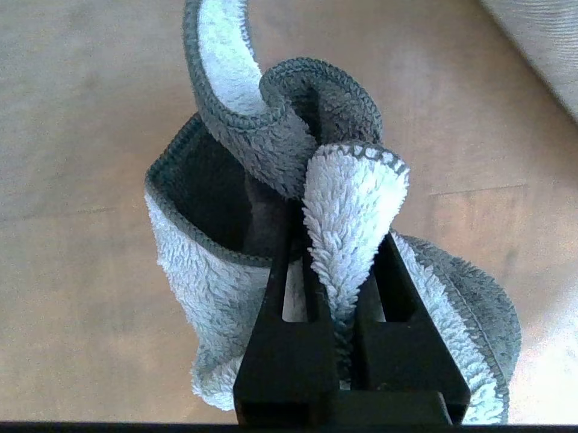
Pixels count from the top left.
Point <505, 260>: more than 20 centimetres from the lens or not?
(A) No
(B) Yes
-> B
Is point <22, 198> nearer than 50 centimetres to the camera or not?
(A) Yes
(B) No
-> A
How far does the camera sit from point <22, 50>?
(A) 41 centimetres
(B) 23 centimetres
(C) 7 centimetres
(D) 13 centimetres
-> B
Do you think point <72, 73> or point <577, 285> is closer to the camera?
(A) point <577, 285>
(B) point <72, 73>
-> B
